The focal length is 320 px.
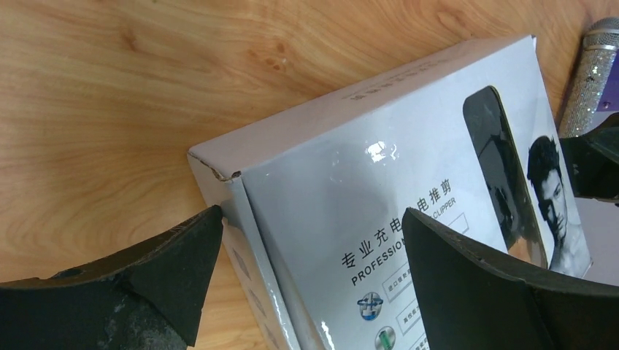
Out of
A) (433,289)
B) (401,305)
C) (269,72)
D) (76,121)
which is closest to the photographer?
(433,289)

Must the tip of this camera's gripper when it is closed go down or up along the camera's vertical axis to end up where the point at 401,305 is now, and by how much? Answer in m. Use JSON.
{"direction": "down", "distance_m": 0.046}

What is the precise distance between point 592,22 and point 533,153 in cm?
44.2

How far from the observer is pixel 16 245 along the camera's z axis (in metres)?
0.132

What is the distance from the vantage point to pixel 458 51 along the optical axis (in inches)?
9.72

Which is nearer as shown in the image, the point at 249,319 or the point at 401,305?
the point at 401,305

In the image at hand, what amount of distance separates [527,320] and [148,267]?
0.291 feet

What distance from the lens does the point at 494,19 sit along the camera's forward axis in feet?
1.047

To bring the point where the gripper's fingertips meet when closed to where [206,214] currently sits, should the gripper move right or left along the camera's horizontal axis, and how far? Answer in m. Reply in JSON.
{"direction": "left", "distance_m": 0.043}

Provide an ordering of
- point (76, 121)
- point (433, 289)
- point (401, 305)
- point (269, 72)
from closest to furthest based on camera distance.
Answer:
point (433, 289) → point (76, 121) → point (401, 305) → point (269, 72)

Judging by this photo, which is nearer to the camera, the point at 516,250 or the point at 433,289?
the point at 433,289

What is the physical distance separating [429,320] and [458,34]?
26.7 centimetres

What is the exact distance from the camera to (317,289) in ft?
0.435

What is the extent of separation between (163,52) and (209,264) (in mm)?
101

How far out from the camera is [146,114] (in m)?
0.150

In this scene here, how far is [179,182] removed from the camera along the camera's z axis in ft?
0.547

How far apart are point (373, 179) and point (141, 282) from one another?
10.4 cm

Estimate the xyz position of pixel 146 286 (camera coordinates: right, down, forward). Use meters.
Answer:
(-0.043, 0.028, 0.080)

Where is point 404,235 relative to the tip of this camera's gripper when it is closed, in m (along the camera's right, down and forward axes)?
(0.043, 0.010, 0.000)

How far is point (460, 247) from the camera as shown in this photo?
0.314 ft

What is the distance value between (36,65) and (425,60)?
237 millimetres

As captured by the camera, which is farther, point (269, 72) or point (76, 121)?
point (269, 72)

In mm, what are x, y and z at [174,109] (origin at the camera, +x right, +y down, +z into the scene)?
(-70, -34, 157)

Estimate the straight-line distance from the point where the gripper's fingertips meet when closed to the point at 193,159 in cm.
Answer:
6.5

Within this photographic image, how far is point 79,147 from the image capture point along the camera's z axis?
0.450 feet

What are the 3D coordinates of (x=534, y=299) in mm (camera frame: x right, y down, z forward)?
(43, 24, 62)

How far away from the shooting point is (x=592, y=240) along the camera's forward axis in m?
0.606
